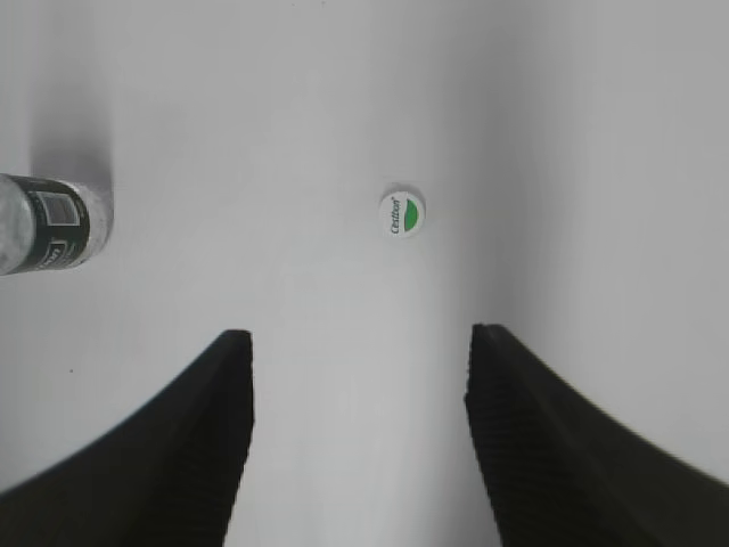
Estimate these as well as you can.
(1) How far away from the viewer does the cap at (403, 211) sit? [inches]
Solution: 14.4 in
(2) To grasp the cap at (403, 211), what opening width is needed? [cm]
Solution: 3.0 cm
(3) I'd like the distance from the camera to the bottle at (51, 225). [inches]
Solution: 12.9 in
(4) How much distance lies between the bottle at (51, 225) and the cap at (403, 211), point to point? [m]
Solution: 0.211 m
